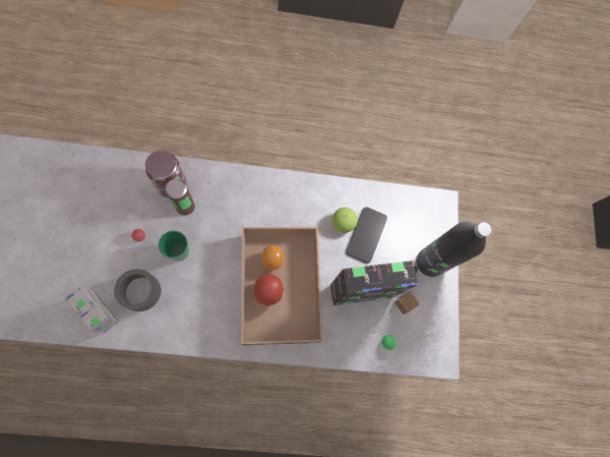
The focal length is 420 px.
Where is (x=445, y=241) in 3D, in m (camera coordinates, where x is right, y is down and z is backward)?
(0.337, 0.031, -1.004)

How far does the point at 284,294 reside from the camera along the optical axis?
113.4 centimetres

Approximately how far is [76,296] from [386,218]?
82.9 cm

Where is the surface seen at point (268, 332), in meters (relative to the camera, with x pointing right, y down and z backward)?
(-0.097, 0.275, -1.099)

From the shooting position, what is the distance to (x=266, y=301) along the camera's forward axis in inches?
41.72

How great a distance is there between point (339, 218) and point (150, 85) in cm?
136.1

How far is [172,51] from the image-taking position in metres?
2.093

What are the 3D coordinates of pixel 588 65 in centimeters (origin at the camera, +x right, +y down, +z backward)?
(153.8, -88.2, -229.7)

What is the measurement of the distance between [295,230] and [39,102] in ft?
5.026

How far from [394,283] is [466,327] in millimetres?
1022

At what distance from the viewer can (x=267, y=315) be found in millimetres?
1112

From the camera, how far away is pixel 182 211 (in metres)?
1.148

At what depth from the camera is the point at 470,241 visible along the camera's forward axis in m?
0.936

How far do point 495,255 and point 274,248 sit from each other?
1.248 metres

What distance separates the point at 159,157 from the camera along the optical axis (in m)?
1.085

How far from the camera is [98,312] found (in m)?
0.994

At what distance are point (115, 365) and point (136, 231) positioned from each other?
792 millimetres

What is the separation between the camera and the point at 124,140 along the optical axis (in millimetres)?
1930
